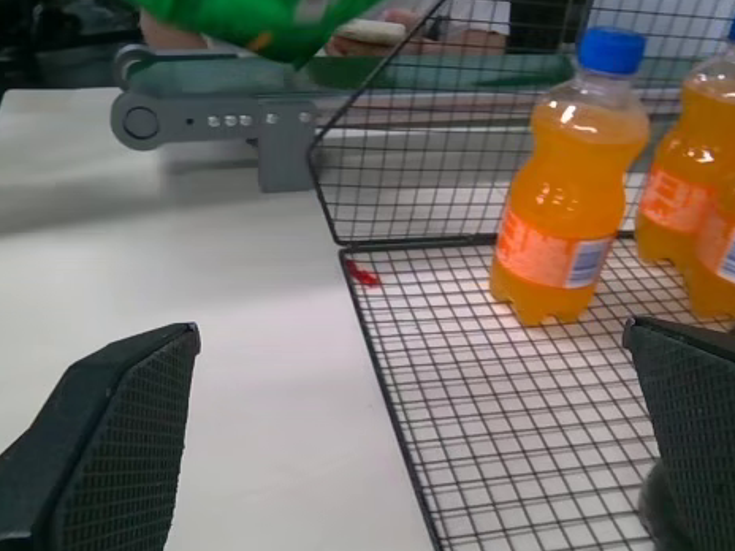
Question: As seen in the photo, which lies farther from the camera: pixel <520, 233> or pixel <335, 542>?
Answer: pixel <520, 233>

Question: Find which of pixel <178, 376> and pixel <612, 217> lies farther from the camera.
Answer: pixel <612, 217>

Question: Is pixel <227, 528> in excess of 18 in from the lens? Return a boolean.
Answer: false

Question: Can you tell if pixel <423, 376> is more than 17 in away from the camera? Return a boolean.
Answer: false

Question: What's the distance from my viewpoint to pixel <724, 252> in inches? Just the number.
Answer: 14.2

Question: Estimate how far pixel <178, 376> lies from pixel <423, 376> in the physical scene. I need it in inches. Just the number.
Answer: 9.8

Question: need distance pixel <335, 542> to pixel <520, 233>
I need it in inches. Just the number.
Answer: 7.5

